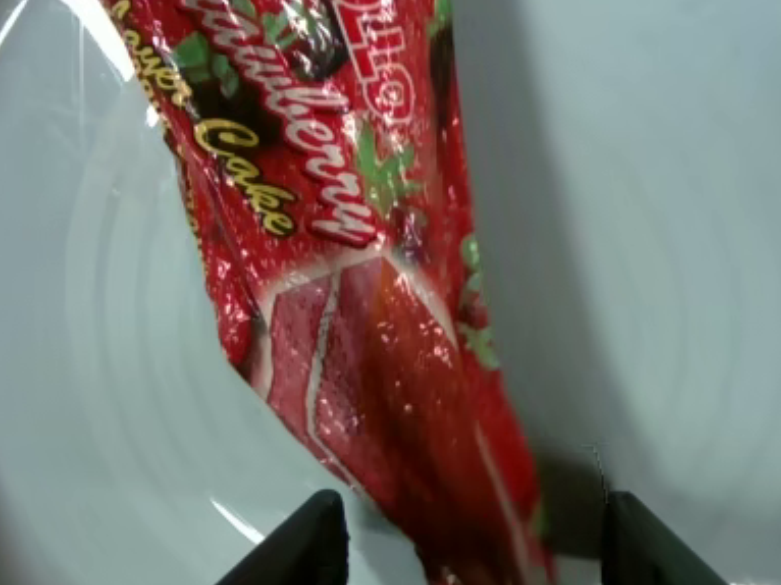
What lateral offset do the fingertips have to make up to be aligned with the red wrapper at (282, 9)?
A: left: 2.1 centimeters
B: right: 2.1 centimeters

A

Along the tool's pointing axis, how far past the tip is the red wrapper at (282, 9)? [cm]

0.7 centimeters

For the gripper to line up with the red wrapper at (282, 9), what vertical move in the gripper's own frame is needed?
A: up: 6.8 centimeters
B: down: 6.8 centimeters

A

